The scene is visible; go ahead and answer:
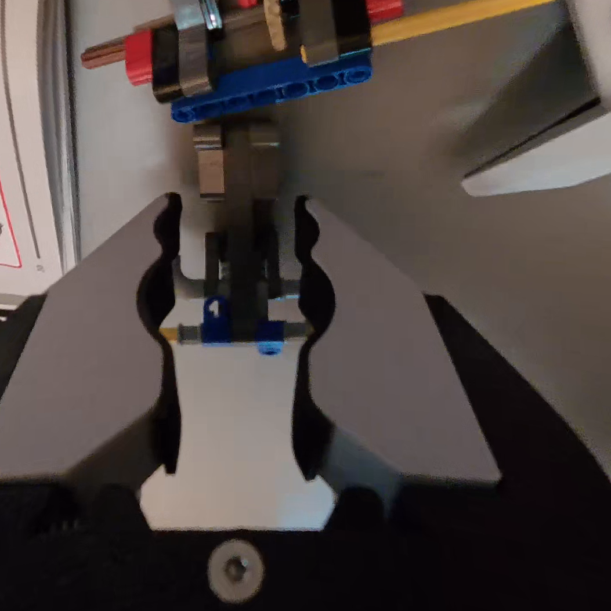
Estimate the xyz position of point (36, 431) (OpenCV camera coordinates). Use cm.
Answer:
(-4.0, 1.8, 6.6)

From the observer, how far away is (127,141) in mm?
140

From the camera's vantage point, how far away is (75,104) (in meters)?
0.131

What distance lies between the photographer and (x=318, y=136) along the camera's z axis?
147 mm

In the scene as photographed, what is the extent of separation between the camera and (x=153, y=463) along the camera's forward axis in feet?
0.241

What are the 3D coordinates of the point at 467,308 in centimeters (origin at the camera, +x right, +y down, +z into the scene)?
(6.2, -0.1, 20.1)

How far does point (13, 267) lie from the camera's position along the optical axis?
16.0 cm

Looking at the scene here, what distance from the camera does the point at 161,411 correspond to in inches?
2.81

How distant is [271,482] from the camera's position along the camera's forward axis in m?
0.265

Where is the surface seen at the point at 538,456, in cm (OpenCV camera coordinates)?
(3.1, 2.0, 7.4)

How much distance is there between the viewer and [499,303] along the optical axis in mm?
200

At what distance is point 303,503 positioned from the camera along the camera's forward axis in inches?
11.02
